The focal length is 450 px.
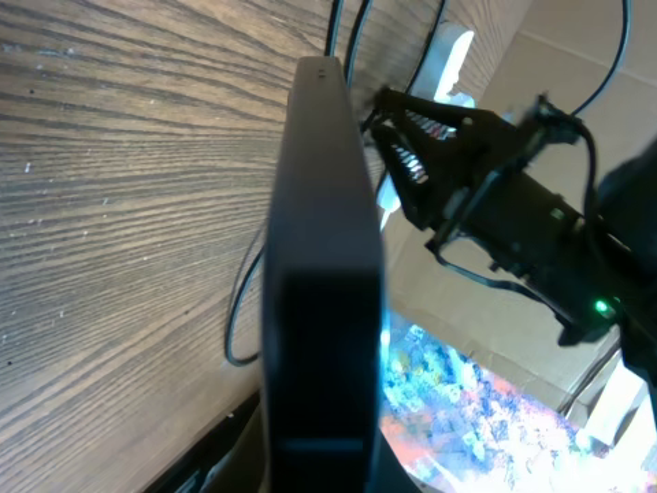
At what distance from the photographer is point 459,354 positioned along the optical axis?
3.165 feet

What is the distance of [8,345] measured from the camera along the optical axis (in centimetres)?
16.1

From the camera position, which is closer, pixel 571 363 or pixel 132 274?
pixel 132 274

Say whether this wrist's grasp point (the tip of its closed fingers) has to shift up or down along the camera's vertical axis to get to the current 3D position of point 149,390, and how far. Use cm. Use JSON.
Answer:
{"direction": "down", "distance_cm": 5.8}

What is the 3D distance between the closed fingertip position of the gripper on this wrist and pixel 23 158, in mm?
112

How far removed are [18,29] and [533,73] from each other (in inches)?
33.86

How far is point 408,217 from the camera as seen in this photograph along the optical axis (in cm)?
33.0

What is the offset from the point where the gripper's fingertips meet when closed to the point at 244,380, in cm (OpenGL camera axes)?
(-8.2, -10.1, -35.2)

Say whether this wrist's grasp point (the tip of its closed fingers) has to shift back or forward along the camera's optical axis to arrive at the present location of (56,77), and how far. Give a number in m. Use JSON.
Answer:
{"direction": "forward", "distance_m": 0.031}

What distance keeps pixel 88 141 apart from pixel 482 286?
34.27 inches

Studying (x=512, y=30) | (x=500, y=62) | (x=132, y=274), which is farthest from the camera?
(x=500, y=62)

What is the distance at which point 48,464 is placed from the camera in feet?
0.730

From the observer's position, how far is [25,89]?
0.394 feet

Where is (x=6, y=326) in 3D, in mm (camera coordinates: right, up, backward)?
(-116, -29, -156)

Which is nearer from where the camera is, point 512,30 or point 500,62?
point 512,30

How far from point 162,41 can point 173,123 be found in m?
0.033

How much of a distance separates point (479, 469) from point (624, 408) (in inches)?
13.33

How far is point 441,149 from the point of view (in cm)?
29.4

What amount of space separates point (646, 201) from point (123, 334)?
287 mm

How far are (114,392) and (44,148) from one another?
158mm

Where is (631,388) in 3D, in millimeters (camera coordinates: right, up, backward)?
(563, -263, -828)

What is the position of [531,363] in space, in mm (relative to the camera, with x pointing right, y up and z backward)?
(410, -236, -901)

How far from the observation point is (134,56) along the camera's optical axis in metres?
0.145

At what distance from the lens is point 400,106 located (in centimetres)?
31.5

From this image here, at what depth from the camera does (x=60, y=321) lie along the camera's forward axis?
0.178m

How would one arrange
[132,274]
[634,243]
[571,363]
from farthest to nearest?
[571,363]
[634,243]
[132,274]

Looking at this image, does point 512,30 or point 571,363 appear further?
point 571,363
